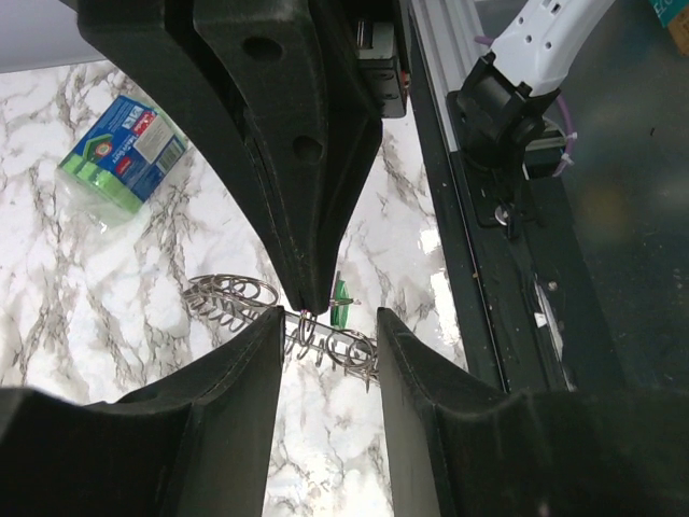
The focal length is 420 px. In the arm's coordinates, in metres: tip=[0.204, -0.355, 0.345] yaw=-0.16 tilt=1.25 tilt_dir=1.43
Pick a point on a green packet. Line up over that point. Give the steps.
Green packet: at (121, 150)
Where the gripper would land: (359, 393)
Offset right in the picture ≈ -0.265 m
Offset up in the picture ≈ 0.260 m
Picture right, in the arm's axes = (cos(yaw), sin(yaw)) = (cos(-0.16), sin(-0.16)) = (0.987, -0.159)
Picture up, in the arm's axes = (-sin(yaw), cos(yaw)) = (0.159, 0.987)
Move = offset right × picture right + offset up × picture up = -0.265 × (0.987, -0.159) + 0.260 × (0.159, 0.987) = (-0.220, 0.299) m
New position = tip + move = (0.204, -0.355) + (-0.220, 0.299) = (-0.016, -0.056) m
Distance to move = √((-0.220)² + 0.299²) = 0.371 m
Lined up to begin with (within 0.02 m)? 0.371 ≥ 0.02, so no
